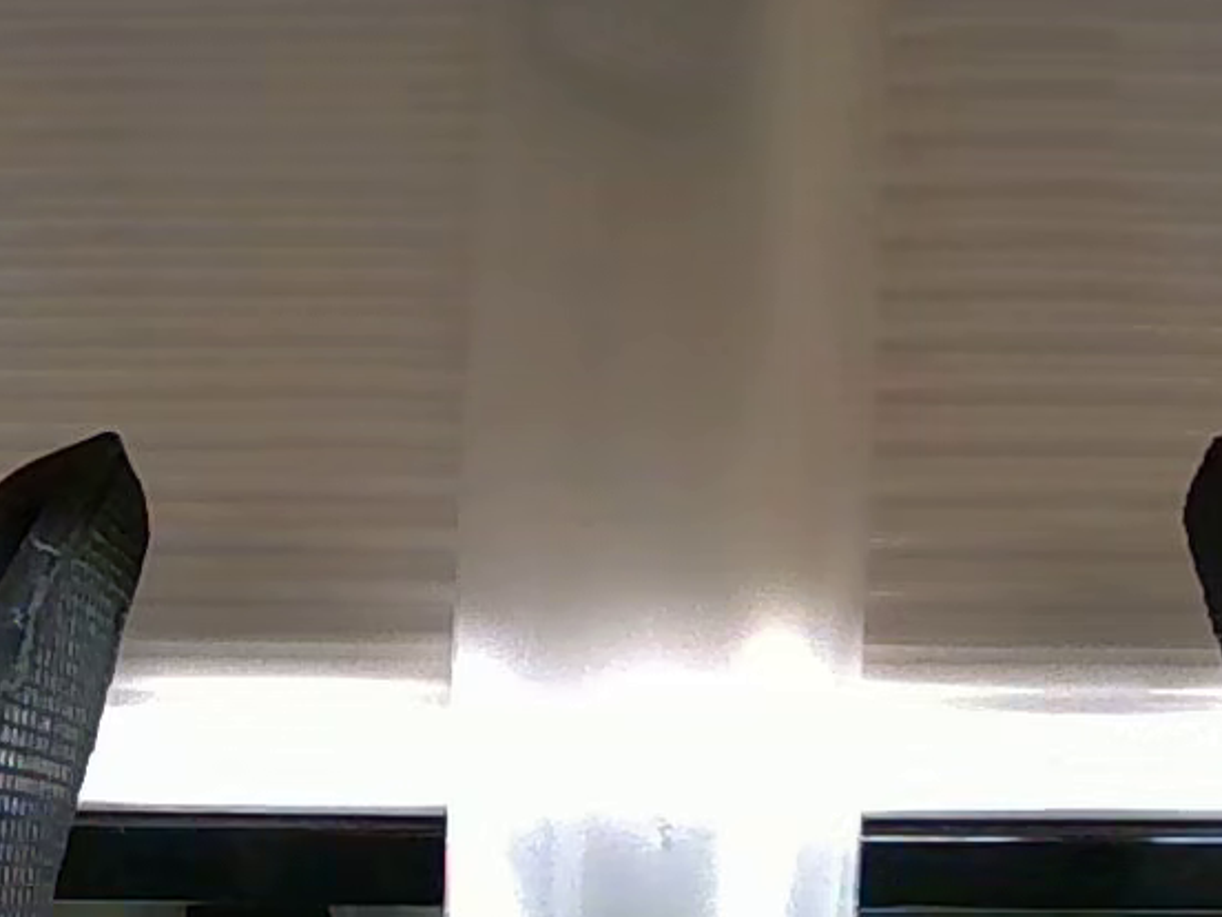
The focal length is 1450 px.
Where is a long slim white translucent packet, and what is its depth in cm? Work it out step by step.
Pixel: (663, 468)
Opposite edges: (462, 527), (862, 545)
Size in the image = √((862 − 462)² + (545 − 527)²) = 400 px
Actual size ≈ 3.6 cm
Distance = focal length × actual size ÷ size in the image = 1450 × 3.6 ÷ 400 = 13.1 cm
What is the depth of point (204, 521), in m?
0.14
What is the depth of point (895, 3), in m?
0.14
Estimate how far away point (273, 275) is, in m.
0.14
